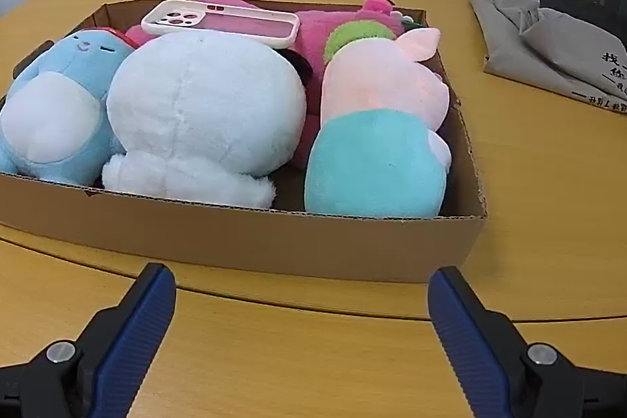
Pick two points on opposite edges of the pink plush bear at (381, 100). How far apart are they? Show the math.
True size ≈ 9.6 cm
Endpoints: (321, 102), (449, 98)
Size in pixels = √((449 - 321)² + (102 - 98)²) = 128 px
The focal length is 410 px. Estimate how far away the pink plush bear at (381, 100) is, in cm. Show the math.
Distance from the camera = focal length · true size / size in pixels = 410 · 9.6 / 128 = 30.8 cm
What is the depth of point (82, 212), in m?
0.269
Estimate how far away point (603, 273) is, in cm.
29.4
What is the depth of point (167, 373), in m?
0.240
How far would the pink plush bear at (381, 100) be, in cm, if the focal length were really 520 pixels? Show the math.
Distance from the camera = focal length · true size / size in pixels = 520 · 9.6 / 128 = 39.0 cm
